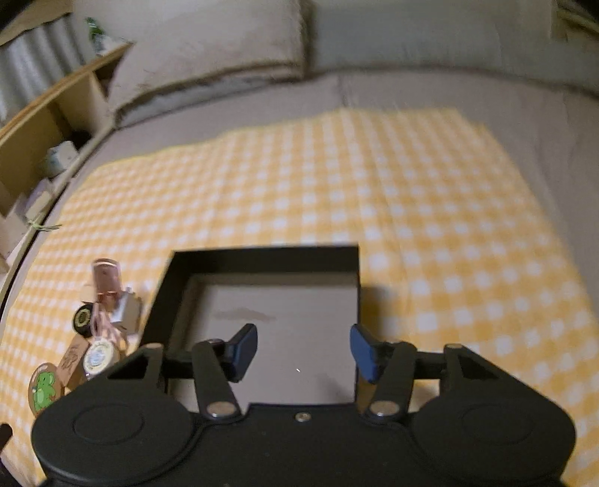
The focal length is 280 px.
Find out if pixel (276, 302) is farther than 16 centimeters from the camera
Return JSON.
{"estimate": true}
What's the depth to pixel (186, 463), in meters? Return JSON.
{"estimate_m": 0.037}
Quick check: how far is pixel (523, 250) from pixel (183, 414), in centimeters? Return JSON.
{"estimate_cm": 37.0}
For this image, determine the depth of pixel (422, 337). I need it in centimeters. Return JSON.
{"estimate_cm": 24.2}
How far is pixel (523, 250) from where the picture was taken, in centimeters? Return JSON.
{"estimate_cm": 26.6}
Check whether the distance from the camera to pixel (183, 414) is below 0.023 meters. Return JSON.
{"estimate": false}
